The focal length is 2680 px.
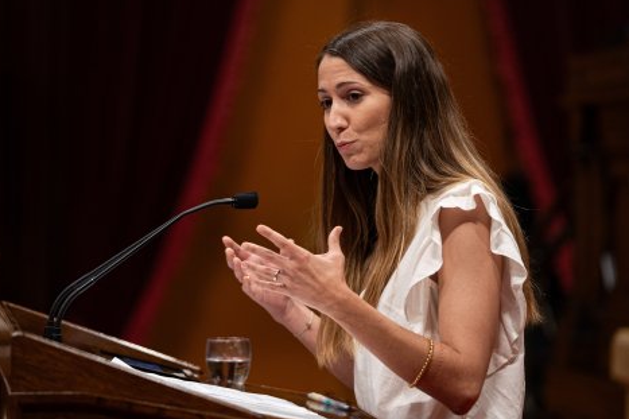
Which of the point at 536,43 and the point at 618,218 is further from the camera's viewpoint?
the point at 536,43

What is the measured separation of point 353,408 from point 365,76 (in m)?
0.59

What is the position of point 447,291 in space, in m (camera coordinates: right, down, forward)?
(0.22, 0.13, 4.38)

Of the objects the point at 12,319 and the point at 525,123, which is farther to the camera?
the point at 525,123

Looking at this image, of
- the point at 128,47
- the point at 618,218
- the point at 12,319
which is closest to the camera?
the point at 12,319

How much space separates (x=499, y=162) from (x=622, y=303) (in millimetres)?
4038

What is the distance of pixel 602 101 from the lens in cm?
1090

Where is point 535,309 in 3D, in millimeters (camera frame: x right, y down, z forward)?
(400, 180, 4846)

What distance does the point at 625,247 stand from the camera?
1062cm

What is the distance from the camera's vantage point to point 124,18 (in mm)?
13066

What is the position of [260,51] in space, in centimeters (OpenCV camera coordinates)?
(-28, -81, 1380)

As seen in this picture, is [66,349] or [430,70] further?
[430,70]

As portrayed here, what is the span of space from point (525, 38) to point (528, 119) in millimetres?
421

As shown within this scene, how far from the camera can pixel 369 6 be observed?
13.9 m

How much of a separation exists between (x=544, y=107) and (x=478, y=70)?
46cm

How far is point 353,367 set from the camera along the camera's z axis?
5020 mm

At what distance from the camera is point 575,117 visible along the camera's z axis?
11377 mm

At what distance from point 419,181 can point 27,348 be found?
1094 mm

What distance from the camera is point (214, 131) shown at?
13385mm

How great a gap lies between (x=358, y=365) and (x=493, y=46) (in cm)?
953

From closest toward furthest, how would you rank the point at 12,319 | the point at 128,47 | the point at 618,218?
the point at 12,319, the point at 618,218, the point at 128,47

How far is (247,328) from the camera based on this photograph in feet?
44.8

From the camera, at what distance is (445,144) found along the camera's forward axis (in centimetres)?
474
